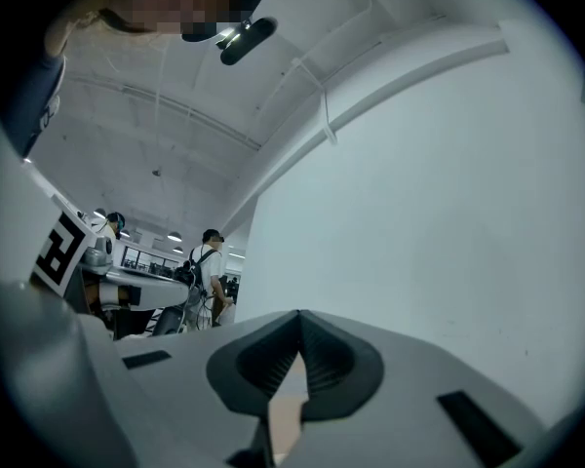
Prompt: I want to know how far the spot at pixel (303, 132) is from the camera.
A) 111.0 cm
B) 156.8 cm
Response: A) 111.0 cm

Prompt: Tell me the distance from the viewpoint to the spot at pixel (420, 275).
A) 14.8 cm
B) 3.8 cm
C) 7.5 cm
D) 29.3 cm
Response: D) 29.3 cm

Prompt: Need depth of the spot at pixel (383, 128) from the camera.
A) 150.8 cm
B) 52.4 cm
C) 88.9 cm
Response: B) 52.4 cm

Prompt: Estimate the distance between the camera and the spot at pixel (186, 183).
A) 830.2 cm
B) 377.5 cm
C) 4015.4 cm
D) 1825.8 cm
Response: B) 377.5 cm

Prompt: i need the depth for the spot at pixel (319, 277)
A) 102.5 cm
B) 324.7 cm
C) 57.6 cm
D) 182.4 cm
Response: C) 57.6 cm

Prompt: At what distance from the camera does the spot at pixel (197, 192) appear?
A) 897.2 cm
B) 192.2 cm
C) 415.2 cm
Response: C) 415.2 cm

